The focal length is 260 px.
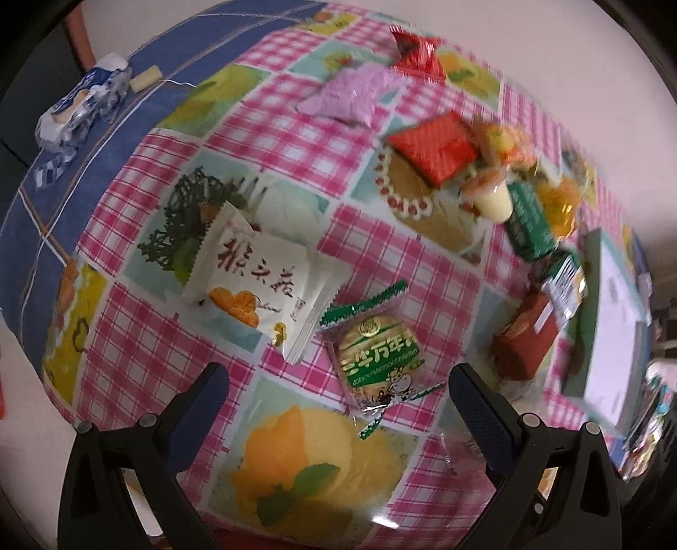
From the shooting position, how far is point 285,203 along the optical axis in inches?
6.66

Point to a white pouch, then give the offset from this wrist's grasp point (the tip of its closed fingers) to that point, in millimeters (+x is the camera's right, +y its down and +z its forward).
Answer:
[262,284], offset (-41, -38, 9)

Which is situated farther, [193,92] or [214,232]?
[193,92]

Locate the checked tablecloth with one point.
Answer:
(296, 136)

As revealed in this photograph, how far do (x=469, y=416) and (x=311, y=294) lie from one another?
0.102 meters

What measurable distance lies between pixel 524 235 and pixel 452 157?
92 mm

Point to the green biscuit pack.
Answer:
(375, 360)

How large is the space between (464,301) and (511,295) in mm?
55

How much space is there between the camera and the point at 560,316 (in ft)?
0.573

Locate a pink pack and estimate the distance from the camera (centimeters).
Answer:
(351, 95), 15.9 centimeters

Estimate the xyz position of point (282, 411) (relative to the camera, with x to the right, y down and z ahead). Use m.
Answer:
(-0.033, 0.074, 0.144)

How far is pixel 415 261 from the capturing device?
177 millimetres

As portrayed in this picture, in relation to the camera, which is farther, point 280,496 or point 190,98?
point 190,98

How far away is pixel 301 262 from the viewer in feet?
0.486

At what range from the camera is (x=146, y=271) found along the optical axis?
0.144 meters

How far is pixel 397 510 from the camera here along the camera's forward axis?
5.42 inches

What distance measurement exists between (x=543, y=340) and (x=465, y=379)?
0.132m

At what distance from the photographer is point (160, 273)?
0.480 feet

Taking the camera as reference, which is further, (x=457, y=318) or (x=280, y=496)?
(x=457, y=318)

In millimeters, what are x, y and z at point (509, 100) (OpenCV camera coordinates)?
(259, -286, 246)

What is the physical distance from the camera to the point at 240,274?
0.450ft
